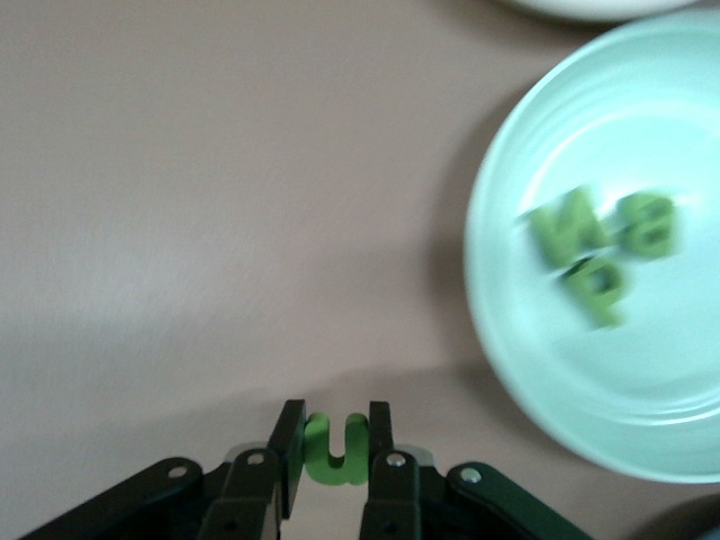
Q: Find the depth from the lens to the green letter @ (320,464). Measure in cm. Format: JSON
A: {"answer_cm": 14.7}
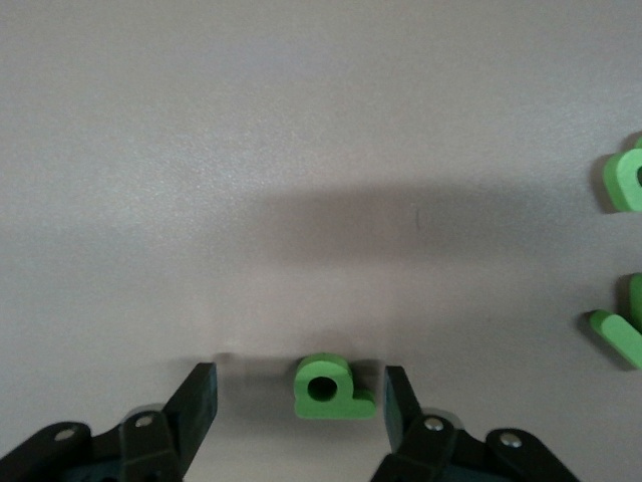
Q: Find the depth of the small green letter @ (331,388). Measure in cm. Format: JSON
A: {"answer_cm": 16.0}
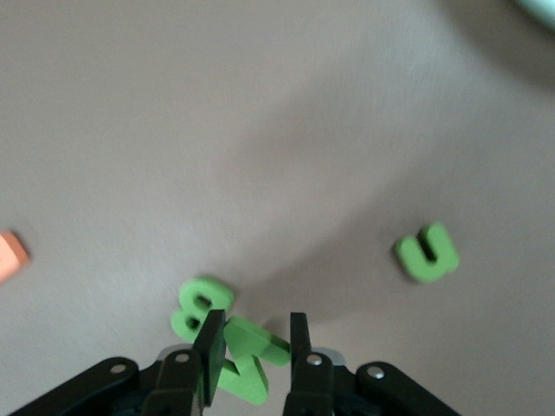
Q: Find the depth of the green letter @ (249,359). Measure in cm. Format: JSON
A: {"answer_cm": 15.8}
